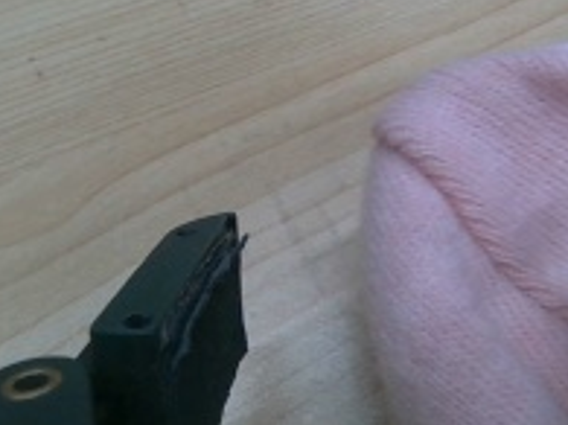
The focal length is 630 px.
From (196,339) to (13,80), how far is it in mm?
126

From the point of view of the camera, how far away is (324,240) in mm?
153

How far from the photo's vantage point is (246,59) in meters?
0.177

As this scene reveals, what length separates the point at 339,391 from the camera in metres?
0.138

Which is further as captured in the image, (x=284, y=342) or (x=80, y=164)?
(x=80, y=164)

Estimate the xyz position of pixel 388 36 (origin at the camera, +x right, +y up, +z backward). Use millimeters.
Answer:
(30, 50, -177)

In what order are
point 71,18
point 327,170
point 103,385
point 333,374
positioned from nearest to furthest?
point 103,385, point 333,374, point 327,170, point 71,18

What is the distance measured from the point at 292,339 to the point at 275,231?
0.088ft

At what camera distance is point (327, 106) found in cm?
16.9

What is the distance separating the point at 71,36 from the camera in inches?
7.24

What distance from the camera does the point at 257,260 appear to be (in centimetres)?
15.2

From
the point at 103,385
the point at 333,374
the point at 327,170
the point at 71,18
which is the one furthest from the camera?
the point at 71,18

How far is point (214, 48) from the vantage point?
0.179m

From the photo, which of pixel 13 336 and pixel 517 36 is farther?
pixel 517 36

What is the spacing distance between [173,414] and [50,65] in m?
0.134

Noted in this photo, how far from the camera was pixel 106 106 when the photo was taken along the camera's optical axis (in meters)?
0.173

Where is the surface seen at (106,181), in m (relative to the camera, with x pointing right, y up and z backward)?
(-0.044, 0.008, -0.164)

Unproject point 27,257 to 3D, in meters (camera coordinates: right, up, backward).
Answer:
(-0.060, -0.011, -0.157)

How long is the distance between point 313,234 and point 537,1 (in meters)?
0.098

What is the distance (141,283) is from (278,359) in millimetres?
67

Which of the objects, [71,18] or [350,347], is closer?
[350,347]

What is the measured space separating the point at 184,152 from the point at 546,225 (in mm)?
91

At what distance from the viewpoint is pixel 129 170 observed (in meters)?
0.165
